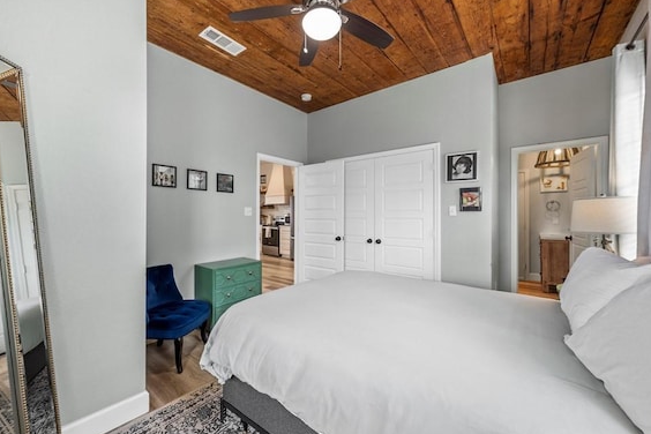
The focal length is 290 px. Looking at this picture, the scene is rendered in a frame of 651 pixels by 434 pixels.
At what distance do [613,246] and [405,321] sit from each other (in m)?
2.28

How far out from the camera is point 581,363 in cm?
103

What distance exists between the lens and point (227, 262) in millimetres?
3231

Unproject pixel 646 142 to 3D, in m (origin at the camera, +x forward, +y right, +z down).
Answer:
(1.70, 1.79, -0.42)

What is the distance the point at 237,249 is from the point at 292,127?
6.60 feet

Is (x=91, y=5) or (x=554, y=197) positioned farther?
(x=554, y=197)

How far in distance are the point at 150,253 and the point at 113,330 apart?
3.92 feet

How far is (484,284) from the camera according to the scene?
10.1ft

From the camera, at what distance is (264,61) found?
3.00 m

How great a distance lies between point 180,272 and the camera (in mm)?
2922

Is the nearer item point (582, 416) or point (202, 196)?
point (582, 416)

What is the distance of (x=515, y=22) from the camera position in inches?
97.8

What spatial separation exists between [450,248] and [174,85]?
3370 millimetres

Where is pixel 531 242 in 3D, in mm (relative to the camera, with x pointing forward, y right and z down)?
(5190, 3527, 438)

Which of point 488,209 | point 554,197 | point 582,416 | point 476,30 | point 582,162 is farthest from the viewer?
point 554,197

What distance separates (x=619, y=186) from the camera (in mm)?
2347

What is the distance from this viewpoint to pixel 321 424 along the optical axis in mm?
1028

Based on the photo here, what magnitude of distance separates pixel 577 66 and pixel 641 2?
1.07 meters

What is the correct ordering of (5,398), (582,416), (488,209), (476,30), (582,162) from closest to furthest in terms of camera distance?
(582,416)
(5,398)
(476,30)
(488,209)
(582,162)

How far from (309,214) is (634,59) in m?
3.50

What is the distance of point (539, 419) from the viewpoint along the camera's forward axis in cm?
78

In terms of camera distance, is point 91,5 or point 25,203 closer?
point 25,203

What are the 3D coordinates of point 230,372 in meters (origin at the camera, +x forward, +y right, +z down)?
(1.47, -0.49, 0.78)
